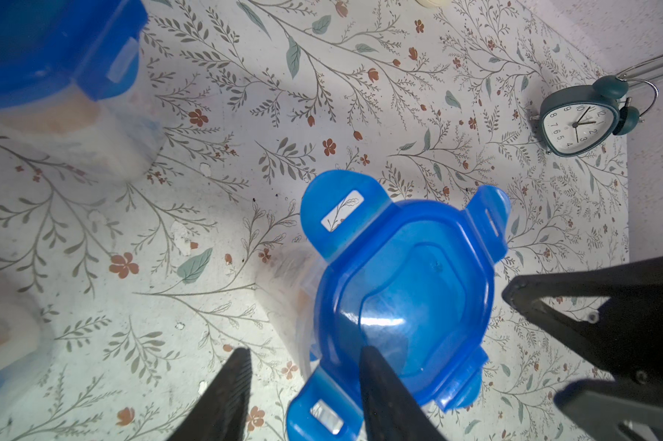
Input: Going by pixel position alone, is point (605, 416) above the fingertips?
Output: no
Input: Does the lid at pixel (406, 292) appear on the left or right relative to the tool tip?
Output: right
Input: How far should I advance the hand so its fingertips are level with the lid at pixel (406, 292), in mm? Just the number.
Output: 15
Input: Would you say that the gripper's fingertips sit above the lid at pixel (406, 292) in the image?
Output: no
